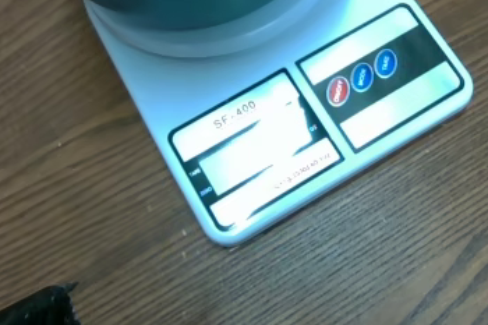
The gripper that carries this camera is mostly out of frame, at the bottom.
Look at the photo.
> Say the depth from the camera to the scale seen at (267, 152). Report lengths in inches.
8.6 inches
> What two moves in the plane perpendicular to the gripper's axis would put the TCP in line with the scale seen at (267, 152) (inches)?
left: 0.5 inches, down: 0.9 inches
